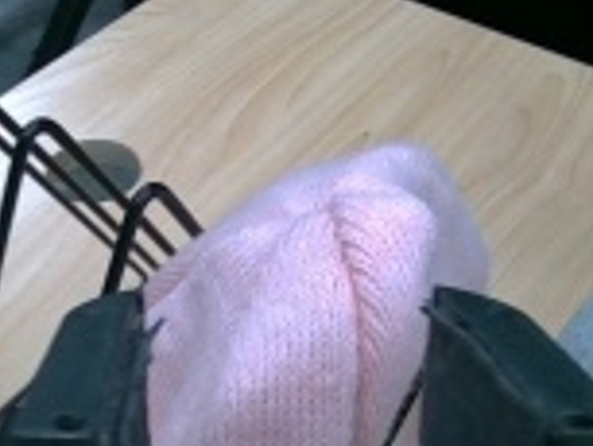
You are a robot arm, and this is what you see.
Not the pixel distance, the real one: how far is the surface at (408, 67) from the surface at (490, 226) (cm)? 13.4 centimeters
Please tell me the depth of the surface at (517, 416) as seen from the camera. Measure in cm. 7.9 centimeters
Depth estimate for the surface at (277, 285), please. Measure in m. 0.126 meters
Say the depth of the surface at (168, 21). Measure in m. 0.536 meters
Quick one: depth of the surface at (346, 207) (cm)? 13.1 centimeters
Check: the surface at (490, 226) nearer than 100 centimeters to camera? yes
